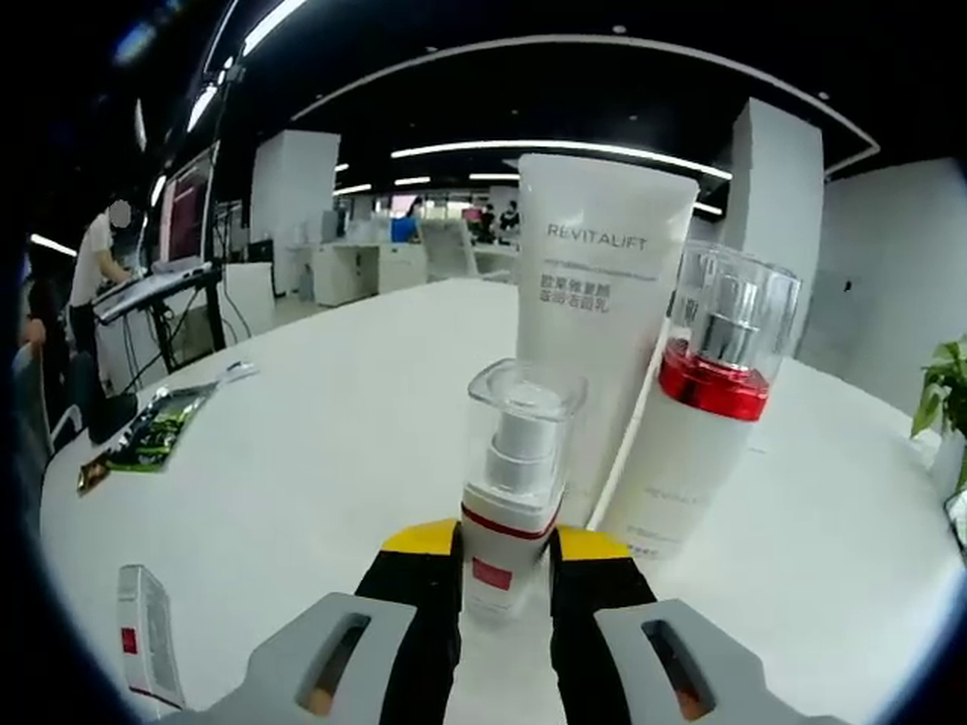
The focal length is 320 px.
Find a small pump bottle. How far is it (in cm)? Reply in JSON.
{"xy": [525, 408], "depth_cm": 8.0}
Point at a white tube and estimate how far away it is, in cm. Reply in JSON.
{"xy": [606, 222], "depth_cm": 8.7}
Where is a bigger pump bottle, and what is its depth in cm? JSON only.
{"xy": [733, 310], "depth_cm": 7.9}
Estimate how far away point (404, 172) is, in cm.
451.1
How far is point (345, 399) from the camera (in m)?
0.287
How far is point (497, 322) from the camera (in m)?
0.558
